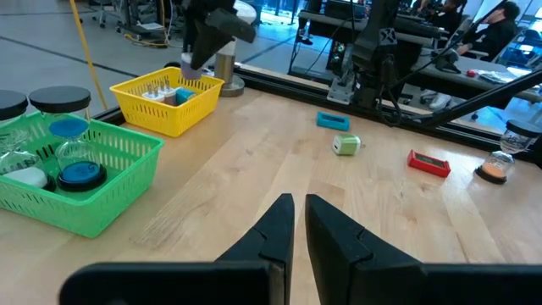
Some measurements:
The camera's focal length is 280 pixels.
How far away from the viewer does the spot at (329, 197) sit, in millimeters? 350
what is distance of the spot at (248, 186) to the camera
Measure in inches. 13.5
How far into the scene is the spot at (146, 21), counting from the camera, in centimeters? 394.3
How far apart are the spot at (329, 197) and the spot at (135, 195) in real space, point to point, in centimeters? 22.6
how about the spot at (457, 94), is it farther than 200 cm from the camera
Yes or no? No.
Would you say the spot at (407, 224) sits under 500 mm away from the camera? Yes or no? Yes.
